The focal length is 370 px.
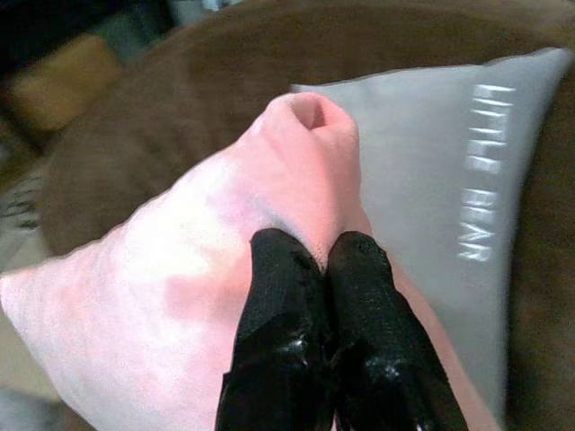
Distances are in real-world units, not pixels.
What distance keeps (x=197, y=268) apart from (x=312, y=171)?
0.049 m

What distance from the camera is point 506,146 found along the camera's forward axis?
327mm

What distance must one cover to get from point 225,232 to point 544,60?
38.6 centimetres

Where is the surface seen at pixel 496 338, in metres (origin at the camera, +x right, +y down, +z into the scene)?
(0.194, 0.117, 0.341)

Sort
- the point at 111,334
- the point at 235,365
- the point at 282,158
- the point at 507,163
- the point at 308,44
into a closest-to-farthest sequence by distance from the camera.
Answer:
the point at 235,365, the point at 282,158, the point at 111,334, the point at 507,163, the point at 308,44

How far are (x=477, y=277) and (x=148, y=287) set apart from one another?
1.000 feet

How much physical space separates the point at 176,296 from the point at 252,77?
46.2 centimetres

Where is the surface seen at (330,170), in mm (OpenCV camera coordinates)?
(12, -12, 103)

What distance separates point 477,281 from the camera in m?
0.334

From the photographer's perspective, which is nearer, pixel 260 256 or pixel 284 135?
pixel 260 256

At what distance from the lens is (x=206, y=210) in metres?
0.119

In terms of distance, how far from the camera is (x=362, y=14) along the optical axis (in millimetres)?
462

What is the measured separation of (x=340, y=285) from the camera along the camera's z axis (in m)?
0.071

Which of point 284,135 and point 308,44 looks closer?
point 284,135

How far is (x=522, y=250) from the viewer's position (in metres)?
0.350

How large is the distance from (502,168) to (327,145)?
28.2cm

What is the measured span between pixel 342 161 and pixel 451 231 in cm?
25.9

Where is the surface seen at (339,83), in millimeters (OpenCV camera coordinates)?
(63, -161, 454)

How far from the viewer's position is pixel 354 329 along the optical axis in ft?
0.202

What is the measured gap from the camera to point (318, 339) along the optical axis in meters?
0.061

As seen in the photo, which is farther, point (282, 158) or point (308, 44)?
point (308, 44)

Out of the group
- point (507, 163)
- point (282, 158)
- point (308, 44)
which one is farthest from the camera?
point (308, 44)

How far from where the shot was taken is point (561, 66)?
34.8 centimetres
